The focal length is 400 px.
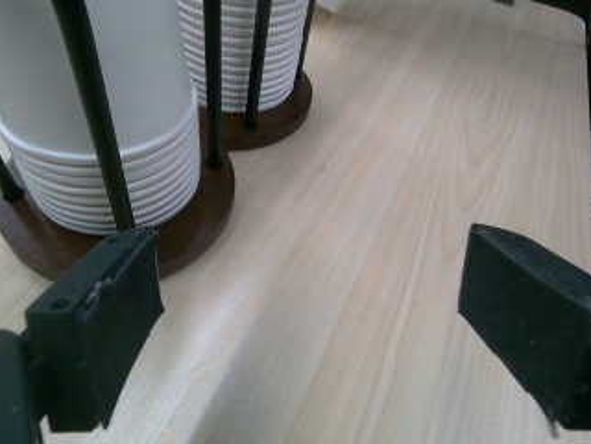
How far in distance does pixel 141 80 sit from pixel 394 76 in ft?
0.765

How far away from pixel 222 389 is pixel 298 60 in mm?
186

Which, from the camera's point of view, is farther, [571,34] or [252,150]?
[571,34]

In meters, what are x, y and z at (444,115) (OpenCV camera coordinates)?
(0.103, -0.074, 0.286)

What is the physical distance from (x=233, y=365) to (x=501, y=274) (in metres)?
0.103

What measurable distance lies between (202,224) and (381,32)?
27.5cm

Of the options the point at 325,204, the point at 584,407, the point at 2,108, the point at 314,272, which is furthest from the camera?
the point at 325,204

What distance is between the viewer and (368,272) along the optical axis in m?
0.188

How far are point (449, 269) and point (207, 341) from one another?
0.119 m

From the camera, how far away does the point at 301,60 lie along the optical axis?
0.254 metres

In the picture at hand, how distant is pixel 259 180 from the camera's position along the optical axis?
21.4 cm

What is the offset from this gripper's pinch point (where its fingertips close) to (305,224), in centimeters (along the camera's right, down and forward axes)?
(0.2, -0.6, 8.6)

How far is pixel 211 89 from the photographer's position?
166 millimetres

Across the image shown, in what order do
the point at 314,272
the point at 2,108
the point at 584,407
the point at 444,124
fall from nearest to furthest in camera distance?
the point at 584,407 → the point at 2,108 → the point at 314,272 → the point at 444,124

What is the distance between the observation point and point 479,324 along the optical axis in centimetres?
9.1

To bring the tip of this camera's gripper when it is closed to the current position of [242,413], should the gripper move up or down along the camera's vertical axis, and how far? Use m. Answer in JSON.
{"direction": "down", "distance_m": 0.060}

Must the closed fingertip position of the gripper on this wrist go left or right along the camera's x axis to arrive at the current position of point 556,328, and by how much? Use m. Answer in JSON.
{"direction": "right", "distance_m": 0.041}

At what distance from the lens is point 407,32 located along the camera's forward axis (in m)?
0.366

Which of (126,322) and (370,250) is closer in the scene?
(126,322)

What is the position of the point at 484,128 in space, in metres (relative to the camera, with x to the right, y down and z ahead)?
(0.130, -0.064, 0.283)

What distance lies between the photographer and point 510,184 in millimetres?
248

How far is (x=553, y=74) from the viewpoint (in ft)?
1.150

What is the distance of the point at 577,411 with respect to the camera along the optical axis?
2.65 inches

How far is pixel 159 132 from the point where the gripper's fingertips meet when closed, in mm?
70

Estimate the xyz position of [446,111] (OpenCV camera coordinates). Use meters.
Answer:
(0.106, -0.078, 0.289)

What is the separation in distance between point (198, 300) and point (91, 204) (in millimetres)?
56

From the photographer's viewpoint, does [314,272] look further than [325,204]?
No
